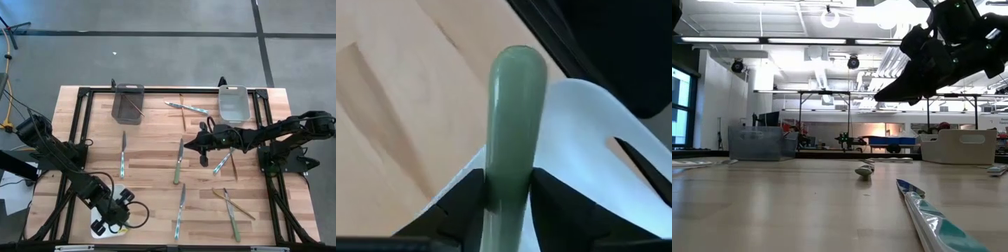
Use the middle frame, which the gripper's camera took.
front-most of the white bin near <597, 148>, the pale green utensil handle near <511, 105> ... the pale green utensil handle
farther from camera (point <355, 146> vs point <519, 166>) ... point <355, 146>
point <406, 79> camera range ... 17.4 cm
